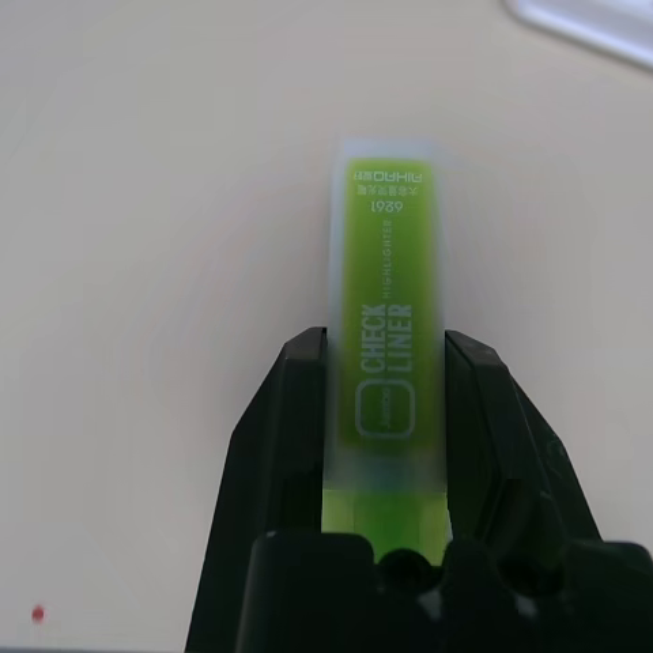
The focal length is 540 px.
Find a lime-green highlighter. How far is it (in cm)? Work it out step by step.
Position in the image: (385, 495)
Edges: (328, 352), (442, 352)
Apparent size = 442 - 328 = 114 px
True size ≈ 2.2 cm
Depth = focal length * true size / apparent size = 540 * 2.2 / 114 = 10.4 cm
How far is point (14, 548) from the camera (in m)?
0.17
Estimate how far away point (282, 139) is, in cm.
16.6
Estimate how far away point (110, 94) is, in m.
0.18
